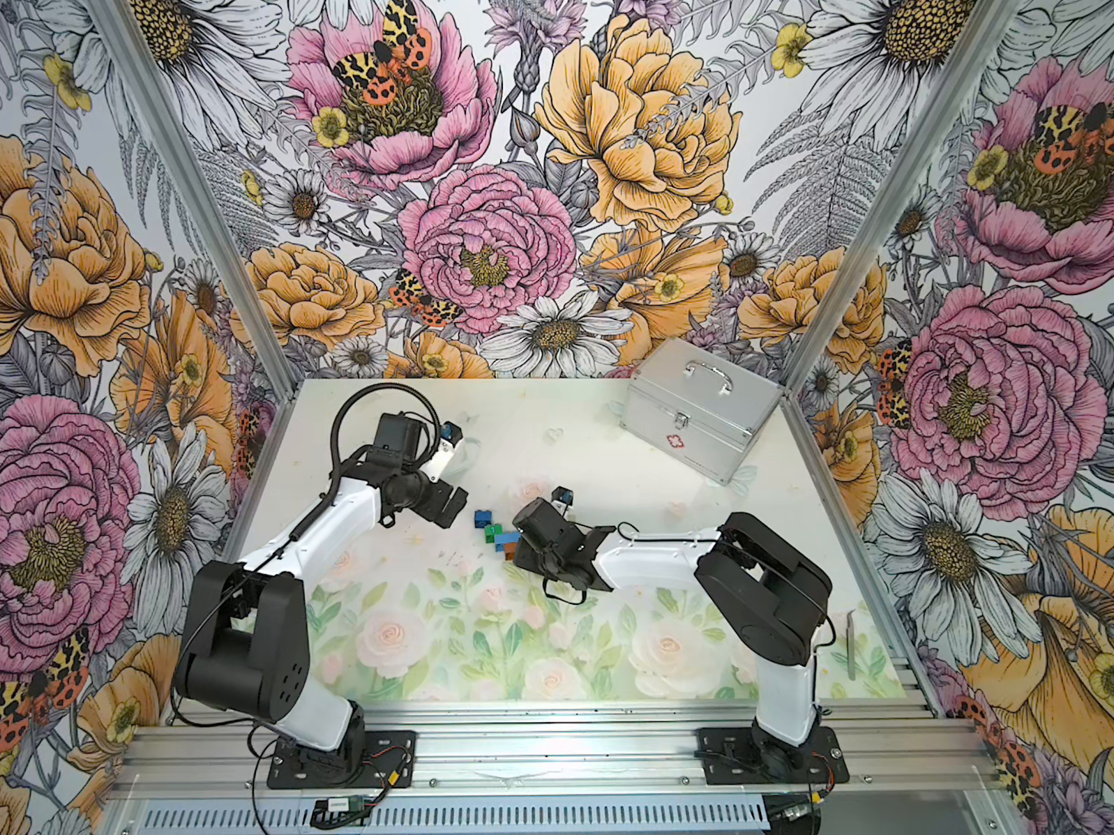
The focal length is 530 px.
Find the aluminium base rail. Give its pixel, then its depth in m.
(461, 746), 1.160 m
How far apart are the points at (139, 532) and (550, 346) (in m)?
0.83
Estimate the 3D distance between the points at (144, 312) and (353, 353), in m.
0.45
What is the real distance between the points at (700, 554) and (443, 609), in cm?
50.7
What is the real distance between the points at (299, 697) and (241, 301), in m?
0.84
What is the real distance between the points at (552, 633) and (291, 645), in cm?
50.6
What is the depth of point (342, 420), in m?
0.72
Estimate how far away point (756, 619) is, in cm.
50.3
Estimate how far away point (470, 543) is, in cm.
97.7
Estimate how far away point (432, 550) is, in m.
0.96
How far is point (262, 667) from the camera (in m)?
0.44
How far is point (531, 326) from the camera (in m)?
1.16
